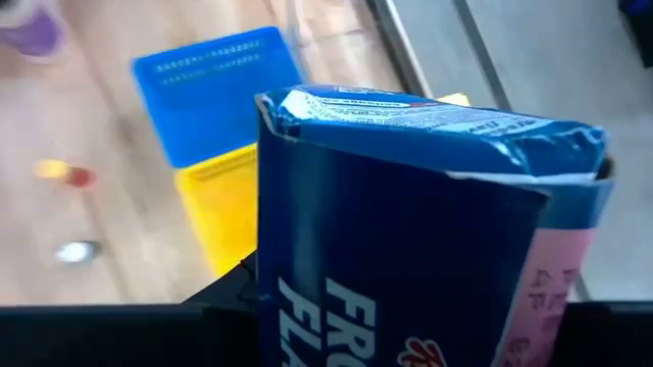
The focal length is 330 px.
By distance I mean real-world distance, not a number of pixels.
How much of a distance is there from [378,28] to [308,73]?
0.13 meters

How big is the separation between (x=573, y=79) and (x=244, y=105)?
2.11 m

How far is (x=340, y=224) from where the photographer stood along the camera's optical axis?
0.05m

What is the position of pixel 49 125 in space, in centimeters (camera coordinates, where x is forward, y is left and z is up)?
(33.4, 27.9, 5.8)

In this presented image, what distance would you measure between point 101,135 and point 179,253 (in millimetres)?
149

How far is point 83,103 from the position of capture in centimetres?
34.6

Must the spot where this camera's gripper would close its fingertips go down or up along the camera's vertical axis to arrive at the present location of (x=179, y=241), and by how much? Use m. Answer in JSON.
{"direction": "down", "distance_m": 0.044}

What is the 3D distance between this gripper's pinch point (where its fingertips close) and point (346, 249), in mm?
57

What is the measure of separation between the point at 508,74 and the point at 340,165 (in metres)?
1.96

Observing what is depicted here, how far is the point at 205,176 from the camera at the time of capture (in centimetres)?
35.5

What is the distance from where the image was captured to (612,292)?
166.5 centimetres

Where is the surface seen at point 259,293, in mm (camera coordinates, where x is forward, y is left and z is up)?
(62, 12, -21)

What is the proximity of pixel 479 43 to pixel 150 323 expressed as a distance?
1939 millimetres

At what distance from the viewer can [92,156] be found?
34.2cm

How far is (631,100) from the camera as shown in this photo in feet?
6.30

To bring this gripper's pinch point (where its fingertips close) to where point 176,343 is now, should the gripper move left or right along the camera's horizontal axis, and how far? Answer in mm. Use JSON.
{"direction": "left", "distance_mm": 27}

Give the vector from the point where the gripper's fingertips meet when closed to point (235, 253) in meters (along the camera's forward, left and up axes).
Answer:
(0.258, 0.109, -0.059)

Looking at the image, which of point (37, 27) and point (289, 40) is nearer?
point (37, 27)

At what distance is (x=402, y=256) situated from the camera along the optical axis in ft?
0.16

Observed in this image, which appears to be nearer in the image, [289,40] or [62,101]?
[62,101]

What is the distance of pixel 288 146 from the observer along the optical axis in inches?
2.10

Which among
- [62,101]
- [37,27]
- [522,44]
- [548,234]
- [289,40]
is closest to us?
[548,234]

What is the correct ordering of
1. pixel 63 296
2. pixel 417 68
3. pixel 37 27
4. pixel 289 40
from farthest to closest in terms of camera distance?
pixel 417 68 > pixel 289 40 > pixel 63 296 > pixel 37 27

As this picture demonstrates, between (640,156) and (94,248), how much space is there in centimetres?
256.3

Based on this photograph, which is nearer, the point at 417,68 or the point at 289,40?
the point at 289,40

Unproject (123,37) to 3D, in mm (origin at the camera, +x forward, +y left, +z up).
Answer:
(366, 222, 163)

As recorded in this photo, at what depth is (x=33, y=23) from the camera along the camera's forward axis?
28.8cm
